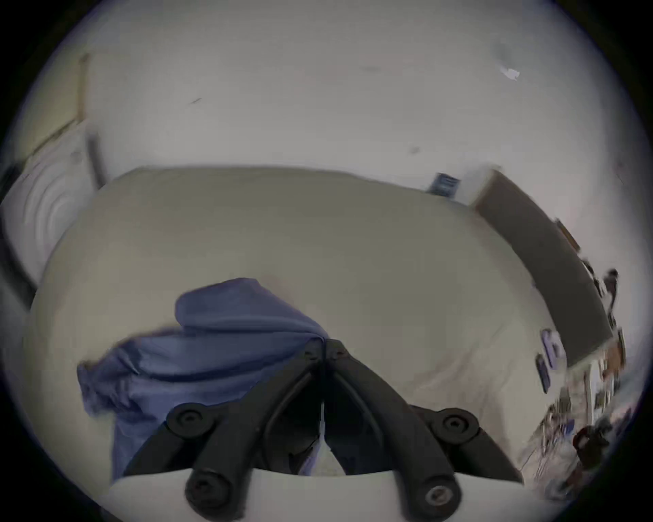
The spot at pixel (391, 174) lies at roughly 83.0 centimeters from the camera.
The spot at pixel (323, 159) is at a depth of 73.6 centimeters.
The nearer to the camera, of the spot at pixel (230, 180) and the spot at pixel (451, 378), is the spot at pixel (451, 378).
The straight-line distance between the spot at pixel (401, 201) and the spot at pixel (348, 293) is 57.8 centimeters.
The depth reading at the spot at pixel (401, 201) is 77.5 centimeters.
